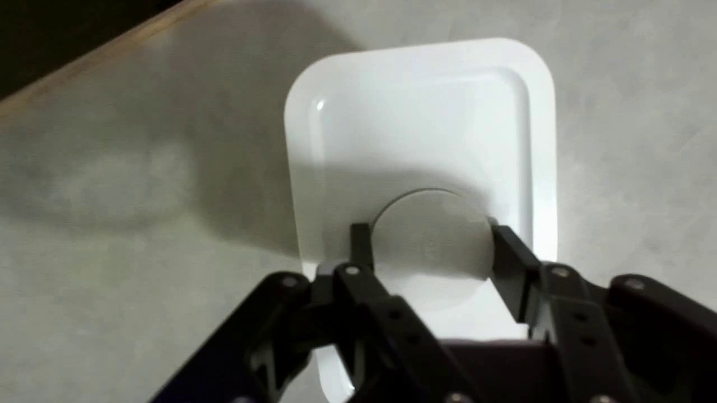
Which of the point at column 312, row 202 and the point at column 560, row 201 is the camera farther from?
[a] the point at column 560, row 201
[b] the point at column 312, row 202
[a]
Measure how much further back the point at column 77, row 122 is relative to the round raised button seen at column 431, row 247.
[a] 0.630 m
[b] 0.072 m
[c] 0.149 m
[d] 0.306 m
[c]
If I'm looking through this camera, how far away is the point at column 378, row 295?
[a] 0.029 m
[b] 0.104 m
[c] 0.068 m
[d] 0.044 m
[b]
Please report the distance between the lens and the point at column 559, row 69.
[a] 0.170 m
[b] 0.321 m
[b]
